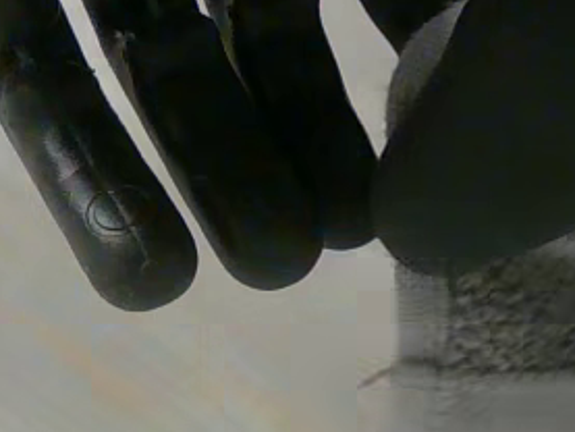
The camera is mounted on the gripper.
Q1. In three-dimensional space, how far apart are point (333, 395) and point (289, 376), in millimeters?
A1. 32

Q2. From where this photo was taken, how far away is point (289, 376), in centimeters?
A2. 55.1

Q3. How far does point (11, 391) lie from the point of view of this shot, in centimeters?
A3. 57.6

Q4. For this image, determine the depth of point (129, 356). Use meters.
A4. 0.569

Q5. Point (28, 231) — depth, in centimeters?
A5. 60.2

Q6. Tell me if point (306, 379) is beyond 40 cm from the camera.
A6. Yes

